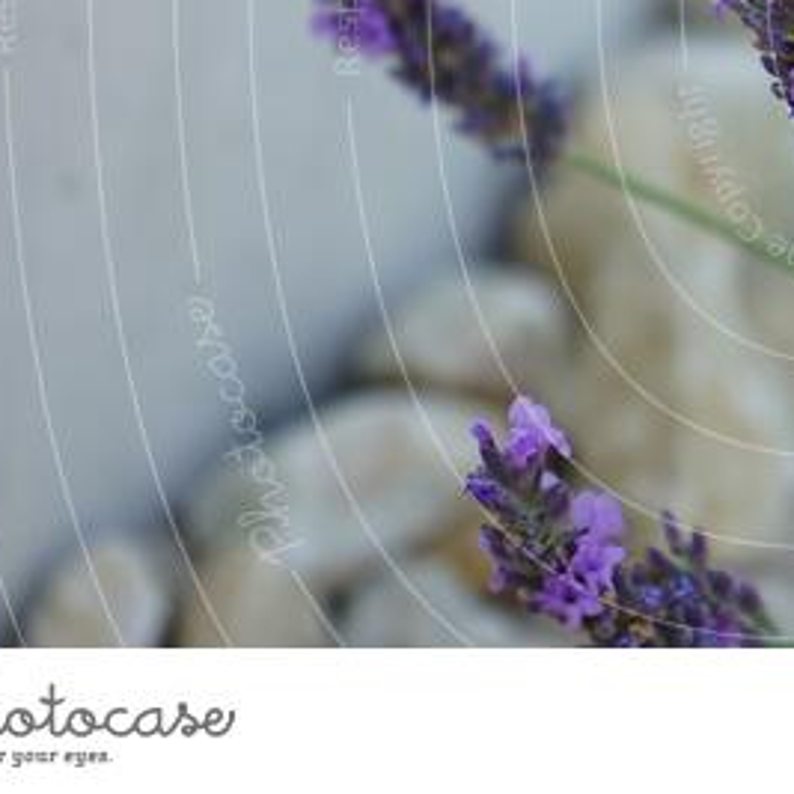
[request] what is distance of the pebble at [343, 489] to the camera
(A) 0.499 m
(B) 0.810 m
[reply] A
